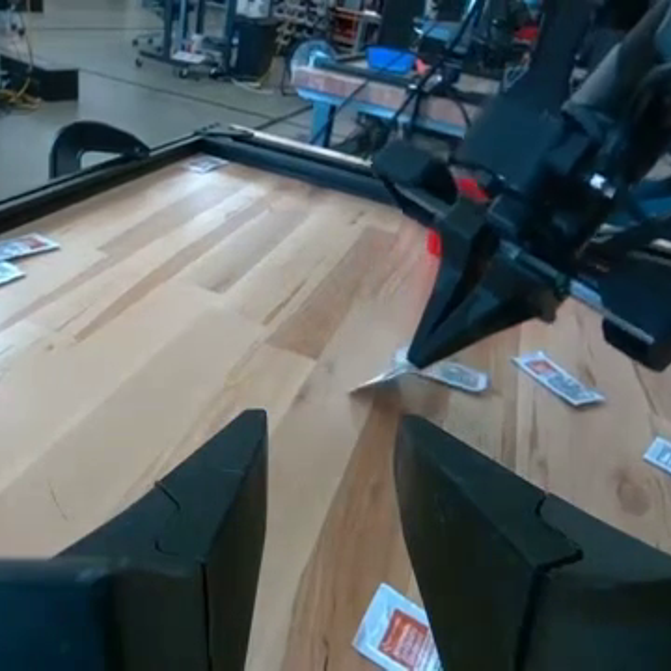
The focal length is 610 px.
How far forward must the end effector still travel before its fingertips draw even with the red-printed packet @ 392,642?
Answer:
approximately 87 millimeters
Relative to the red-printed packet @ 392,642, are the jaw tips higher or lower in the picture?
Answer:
higher
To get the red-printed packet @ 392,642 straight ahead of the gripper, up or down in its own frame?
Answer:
down
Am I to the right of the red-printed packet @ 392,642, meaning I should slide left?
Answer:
no
